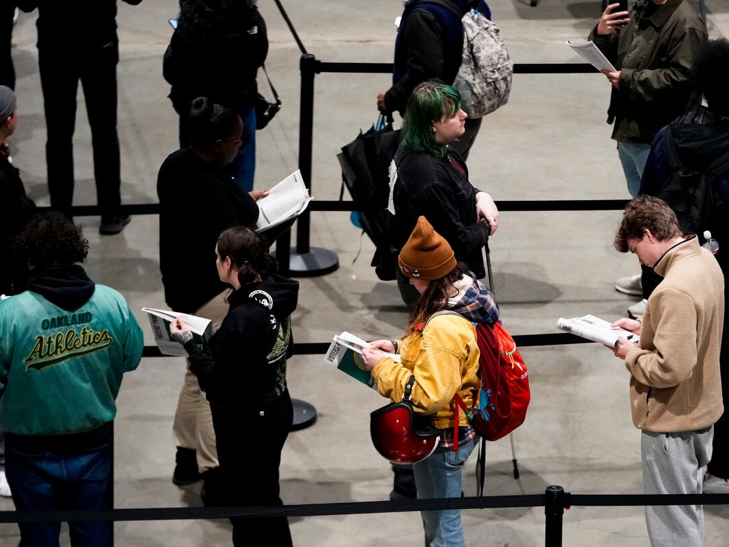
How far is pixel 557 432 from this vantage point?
1337 centimetres

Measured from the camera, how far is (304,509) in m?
8.68

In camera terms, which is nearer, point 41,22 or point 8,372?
point 8,372

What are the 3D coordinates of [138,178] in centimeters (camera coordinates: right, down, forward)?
(-147, -62, 1865)

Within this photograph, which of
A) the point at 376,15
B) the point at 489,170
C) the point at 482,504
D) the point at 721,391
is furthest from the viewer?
the point at 376,15

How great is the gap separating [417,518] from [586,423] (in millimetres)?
1662

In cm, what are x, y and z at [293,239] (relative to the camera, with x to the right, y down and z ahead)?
(-43, -20, 1709)

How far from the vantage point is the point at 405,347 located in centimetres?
976

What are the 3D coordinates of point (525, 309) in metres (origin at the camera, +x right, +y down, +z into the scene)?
(0.88, 0.20, 15.64)

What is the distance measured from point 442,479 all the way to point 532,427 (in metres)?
3.47

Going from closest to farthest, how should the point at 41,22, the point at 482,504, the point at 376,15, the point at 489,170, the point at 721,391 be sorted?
1. the point at 482,504
2. the point at 721,391
3. the point at 41,22
4. the point at 489,170
5. the point at 376,15

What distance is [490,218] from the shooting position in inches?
474

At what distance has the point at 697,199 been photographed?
36.6 feet

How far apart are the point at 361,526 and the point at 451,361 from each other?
8.97 ft

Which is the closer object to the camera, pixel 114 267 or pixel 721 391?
pixel 721 391

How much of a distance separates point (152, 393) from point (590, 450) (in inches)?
88.7

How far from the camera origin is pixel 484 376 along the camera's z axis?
32.1ft

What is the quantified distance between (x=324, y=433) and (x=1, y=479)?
166 cm

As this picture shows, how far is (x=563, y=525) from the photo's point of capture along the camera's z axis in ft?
39.7

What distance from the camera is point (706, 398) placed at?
32.7 ft

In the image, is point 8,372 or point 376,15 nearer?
point 8,372

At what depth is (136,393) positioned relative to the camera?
1396 centimetres

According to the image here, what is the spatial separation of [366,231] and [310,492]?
1.38 metres
